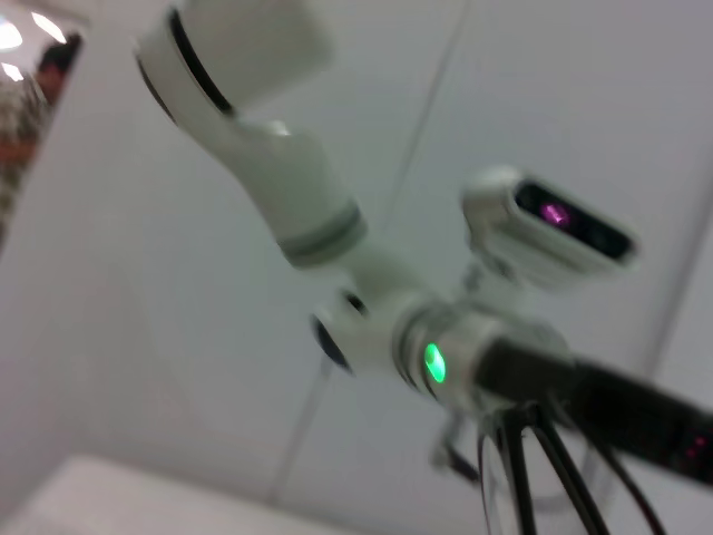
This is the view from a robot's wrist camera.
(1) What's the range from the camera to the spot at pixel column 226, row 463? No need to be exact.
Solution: 29 inches
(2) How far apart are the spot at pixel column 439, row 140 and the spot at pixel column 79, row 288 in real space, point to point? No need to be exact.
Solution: 16 inches
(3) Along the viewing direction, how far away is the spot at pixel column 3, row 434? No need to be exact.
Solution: 28 inches
